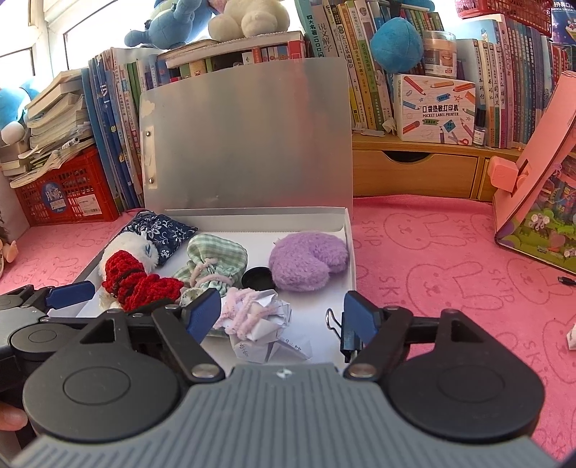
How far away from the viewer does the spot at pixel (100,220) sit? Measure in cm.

43.0 cm or so.

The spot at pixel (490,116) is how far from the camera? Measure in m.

Roughly 0.289 m.

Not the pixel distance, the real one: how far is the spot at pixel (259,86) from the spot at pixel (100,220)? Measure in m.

Somewhere around 0.381 m.

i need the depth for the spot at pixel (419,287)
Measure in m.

About 0.241 m.

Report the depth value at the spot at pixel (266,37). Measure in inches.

The spot at pixel (266,37) sits about 11.7 in away.

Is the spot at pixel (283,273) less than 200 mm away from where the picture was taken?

no

